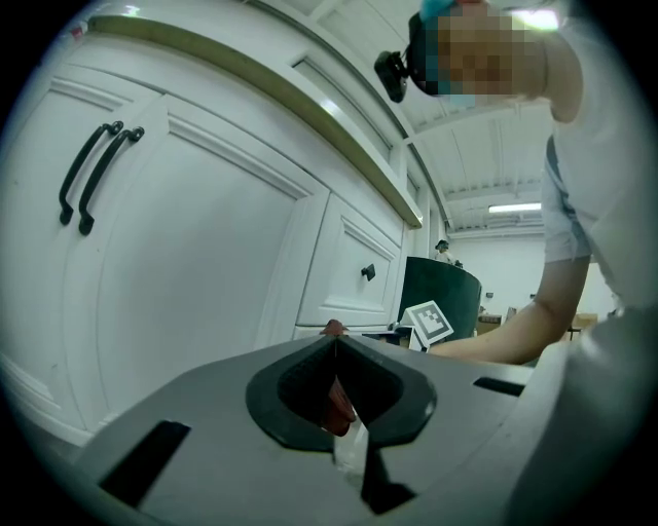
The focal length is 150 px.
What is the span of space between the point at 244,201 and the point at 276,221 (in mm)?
45

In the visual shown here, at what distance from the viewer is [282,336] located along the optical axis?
18.6 centimetres

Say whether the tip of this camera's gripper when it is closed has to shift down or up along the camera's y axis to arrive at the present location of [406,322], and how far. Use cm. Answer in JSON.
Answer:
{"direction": "down", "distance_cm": 4.1}

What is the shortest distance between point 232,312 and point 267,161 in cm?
18.6

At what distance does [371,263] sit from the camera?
32.8 centimetres

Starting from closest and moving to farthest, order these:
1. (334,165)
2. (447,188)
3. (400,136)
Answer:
(334,165) → (400,136) → (447,188)

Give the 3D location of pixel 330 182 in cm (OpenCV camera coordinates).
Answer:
(0.0, -13.2, 24.0)

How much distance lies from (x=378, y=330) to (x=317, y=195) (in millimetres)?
327

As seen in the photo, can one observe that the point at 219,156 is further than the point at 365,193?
No

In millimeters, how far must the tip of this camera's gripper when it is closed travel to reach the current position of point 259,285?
113

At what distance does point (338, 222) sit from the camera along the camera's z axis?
25.2cm

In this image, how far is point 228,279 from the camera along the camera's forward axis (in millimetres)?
148

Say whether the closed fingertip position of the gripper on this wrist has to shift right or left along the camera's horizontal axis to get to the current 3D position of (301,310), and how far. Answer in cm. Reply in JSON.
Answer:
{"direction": "left", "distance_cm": 4.8}

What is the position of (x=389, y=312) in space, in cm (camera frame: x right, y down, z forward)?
(15.5, 13.6, 38.7)

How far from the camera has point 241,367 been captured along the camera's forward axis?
2.38 inches

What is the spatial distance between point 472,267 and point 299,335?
464.6cm

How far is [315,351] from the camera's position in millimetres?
81

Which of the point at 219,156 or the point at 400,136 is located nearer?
the point at 219,156

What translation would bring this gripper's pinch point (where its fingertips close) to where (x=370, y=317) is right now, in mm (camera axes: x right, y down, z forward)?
(80, 70, 215)

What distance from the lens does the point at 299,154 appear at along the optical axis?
200mm

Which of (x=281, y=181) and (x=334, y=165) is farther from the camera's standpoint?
(x=334, y=165)

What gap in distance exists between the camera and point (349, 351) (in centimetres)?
8.8

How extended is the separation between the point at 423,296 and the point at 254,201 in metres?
0.609

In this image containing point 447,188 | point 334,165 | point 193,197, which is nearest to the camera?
point 193,197

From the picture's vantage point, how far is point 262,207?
0.172 meters

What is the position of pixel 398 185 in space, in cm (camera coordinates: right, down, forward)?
(16.2, -18.3, 33.2)

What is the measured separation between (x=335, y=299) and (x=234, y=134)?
0.276m
